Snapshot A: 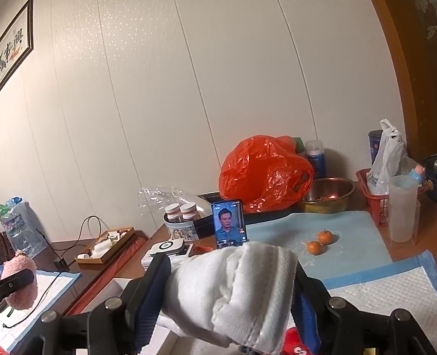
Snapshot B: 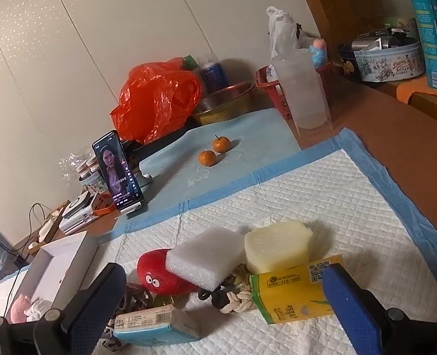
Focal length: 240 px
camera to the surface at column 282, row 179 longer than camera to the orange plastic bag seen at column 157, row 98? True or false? False
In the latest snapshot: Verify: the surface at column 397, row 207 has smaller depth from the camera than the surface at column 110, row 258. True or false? True
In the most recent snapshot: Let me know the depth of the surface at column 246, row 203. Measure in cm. 33.3 cm
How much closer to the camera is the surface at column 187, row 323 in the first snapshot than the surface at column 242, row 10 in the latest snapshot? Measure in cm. 56.4 cm
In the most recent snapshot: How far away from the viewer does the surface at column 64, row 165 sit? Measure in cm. 83.5 cm
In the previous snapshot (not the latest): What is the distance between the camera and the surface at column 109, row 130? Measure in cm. 101.7 cm
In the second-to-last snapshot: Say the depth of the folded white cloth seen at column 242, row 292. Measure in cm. 8.0 cm
